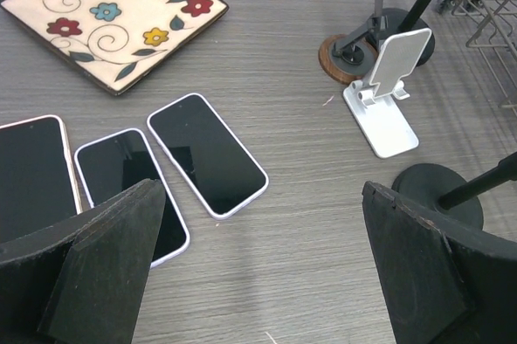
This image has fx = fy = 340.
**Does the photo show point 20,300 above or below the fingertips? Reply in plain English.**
Point 20,300 appears below the fingertips in the photo.

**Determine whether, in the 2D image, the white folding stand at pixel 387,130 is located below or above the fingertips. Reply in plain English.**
The white folding stand at pixel 387,130 appears above the fingertips in the 2D image.

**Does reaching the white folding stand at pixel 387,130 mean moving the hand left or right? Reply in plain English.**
Pretty sure it's right.

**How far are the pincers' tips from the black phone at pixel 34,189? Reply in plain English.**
It's 299 mm.

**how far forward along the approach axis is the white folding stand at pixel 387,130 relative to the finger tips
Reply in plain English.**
The white folding stand at pixel 387,130: 215 mm.

